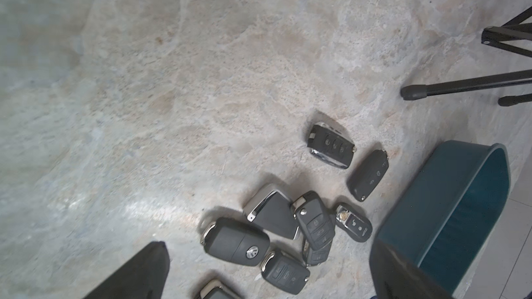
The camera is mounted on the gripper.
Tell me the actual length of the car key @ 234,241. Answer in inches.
around 2.5 inches
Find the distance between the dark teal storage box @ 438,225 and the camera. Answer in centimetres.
around 27.5 centimetres
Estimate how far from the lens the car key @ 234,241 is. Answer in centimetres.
around 19.8 centimetres
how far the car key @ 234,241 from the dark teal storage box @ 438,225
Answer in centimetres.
around 25.8 centimetres
